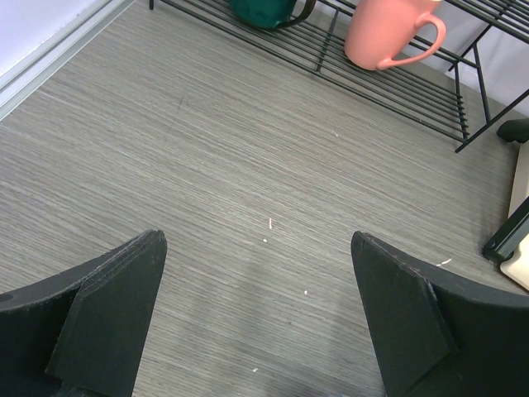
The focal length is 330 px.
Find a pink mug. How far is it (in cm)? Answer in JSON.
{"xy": [384, 25], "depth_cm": 36.0}
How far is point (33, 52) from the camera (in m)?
0.30
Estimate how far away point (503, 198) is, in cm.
39.5
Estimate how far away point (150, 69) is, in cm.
33.5
